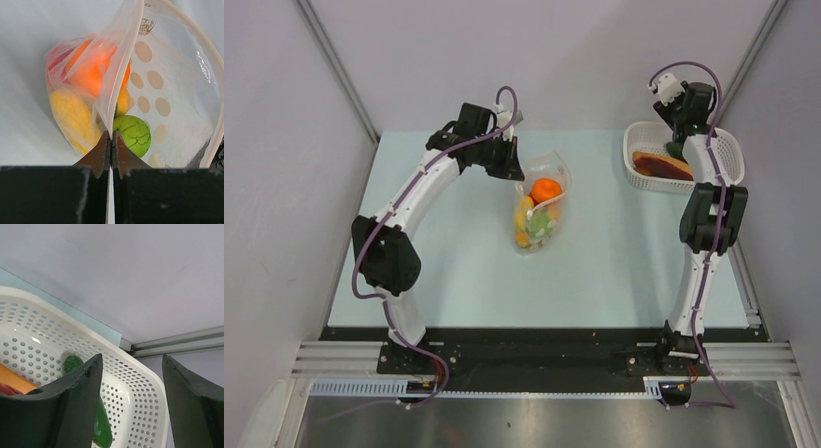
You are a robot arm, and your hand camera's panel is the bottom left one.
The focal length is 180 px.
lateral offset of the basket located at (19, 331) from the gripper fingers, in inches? left by 6.7 inches
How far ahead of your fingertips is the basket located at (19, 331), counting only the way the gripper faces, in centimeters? 9.4 centimeters
